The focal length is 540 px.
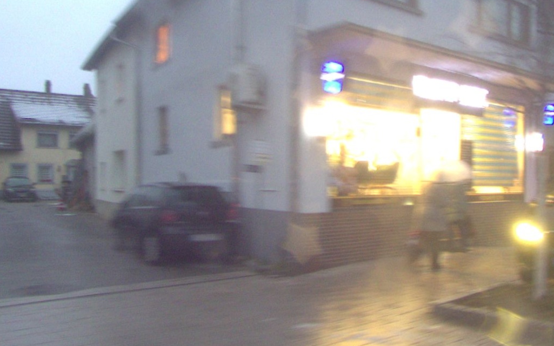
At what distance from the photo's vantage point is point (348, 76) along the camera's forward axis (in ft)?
32.1

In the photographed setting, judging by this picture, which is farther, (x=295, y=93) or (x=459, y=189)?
(x=459, y=189)

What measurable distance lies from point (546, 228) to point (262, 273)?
4.17 metres

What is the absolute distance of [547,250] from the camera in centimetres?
737

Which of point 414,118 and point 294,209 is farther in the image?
point 414,118

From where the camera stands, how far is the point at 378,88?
10.3 m

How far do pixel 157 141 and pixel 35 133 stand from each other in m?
25.0

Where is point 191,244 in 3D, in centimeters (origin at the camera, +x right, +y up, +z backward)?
(-151, -119, -923)

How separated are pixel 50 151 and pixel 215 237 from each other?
31860mm

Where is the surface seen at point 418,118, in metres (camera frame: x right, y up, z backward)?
(2.84, 1.06, -11.15)

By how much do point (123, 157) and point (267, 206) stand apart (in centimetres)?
1134

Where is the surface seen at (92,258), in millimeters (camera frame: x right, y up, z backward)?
(-3505, -1553, -9896)

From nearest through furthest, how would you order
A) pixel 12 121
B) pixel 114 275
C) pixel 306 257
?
pixel 114 275, pixel 306 257, pixel 12 121

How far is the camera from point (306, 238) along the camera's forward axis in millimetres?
8820

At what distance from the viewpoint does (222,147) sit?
38.4ft

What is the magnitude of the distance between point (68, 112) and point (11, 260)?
107 ft

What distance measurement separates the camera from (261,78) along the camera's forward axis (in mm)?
10238

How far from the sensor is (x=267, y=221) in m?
9.92

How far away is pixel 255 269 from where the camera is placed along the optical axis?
9.04 metres

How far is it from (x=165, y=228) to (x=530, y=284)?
5561 millimetres

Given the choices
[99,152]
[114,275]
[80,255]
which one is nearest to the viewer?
[114,275]

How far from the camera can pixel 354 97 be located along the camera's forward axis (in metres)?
9.87

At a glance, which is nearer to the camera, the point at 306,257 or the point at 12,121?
the point at 306,257
